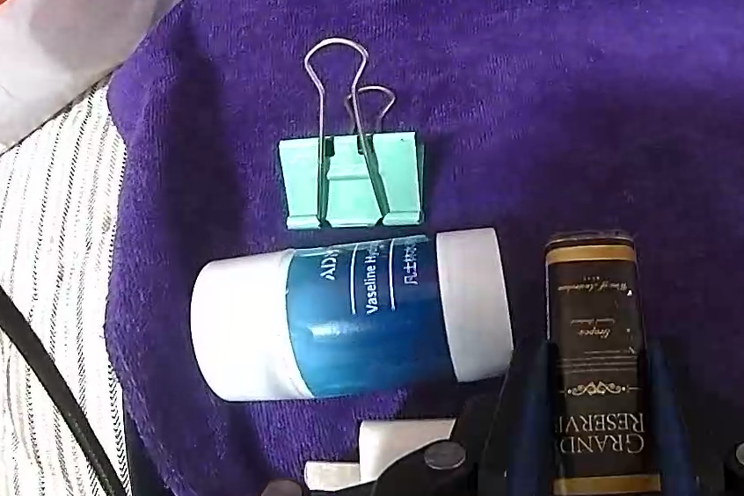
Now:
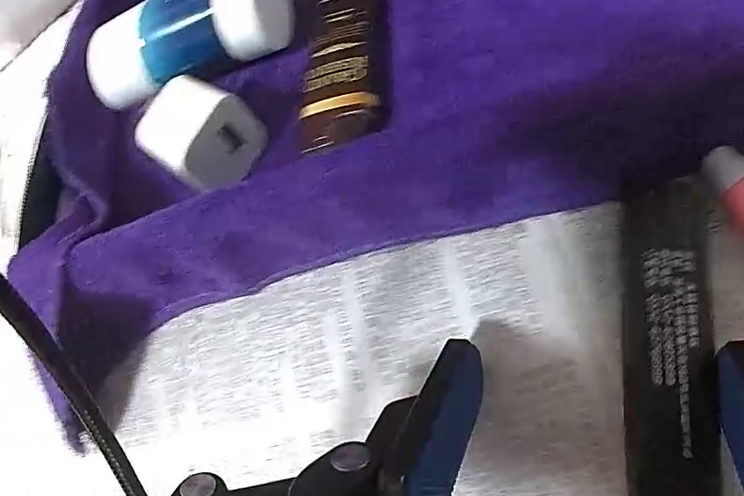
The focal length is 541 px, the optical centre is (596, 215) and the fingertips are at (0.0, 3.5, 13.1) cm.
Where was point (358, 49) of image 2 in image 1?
[628, 399]
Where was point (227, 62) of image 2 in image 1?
[446, 385]
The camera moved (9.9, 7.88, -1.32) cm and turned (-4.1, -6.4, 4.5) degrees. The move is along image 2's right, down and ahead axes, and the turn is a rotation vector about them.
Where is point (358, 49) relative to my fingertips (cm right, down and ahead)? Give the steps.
In image 1: (628, 399)
Lens distortion: too large to triangulate
Depth ≈ 14.4 cm
Right of the camera ≈ -7.1 cm
Down from the camera ≈ -4.9 cm
From the fingertips = (right, down, depth) − fingertips = (-7.1, -4.9, 14.4) − (0.0, 3.5, 13.1) = (-7.1, -8.4, 1.3) cm
Between the fingers? no
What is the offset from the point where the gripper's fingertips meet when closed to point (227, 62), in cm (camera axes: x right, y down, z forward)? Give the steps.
In image 1: (446, 385)
Lens distortion: too large to triangulate
Depth ≈ 14.2 cm
Right of the camera ≈ -12.1 cm
Down from the camera ≈ -5.0 cm
From the fingertips = (right, down, depth) − fingertips = (-12.1, -5.0, 14.2) − (0.0, 3.5, 13.1) = (-12.1, -8.5, 1.1) cm
Between the fingers? no
